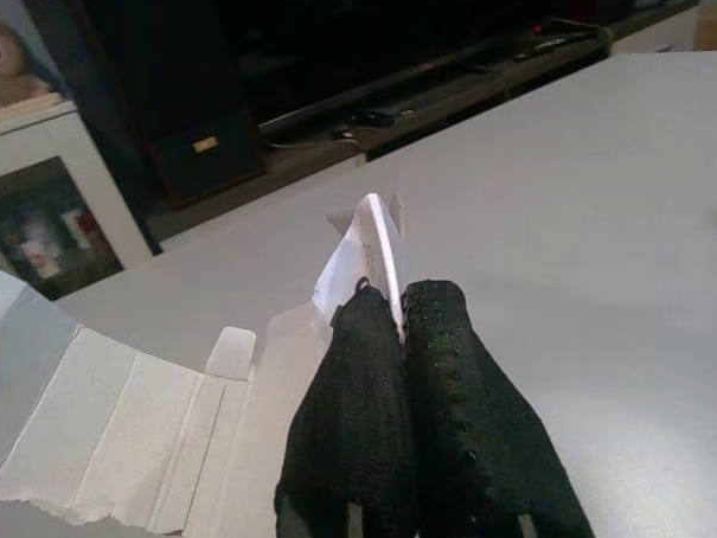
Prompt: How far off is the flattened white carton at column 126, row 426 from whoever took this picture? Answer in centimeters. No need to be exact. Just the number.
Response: 17

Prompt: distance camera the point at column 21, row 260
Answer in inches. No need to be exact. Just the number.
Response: 39

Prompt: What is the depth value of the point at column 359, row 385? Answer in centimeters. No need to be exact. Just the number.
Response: 7

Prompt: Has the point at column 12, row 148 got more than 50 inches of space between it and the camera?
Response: no

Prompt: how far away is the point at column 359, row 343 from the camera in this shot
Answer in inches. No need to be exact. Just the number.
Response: 3

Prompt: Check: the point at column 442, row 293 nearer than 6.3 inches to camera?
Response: yes

